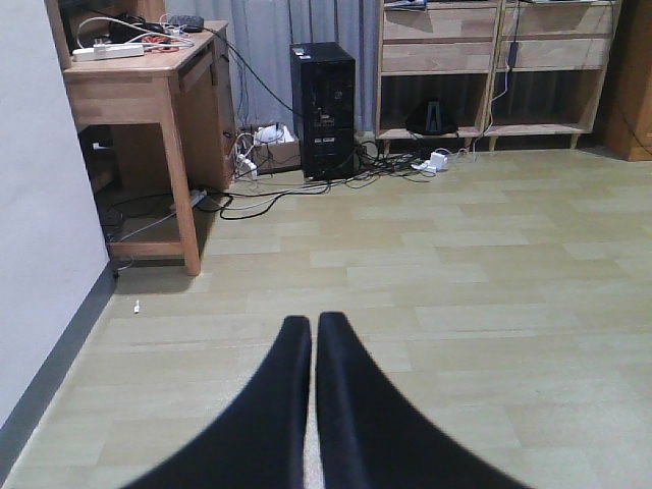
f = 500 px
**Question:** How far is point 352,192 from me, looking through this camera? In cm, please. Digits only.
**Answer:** 243

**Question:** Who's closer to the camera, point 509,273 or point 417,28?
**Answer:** point 509,273

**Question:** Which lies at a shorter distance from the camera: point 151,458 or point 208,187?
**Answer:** point 151,458

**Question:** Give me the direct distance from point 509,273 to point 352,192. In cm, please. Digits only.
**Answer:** 88

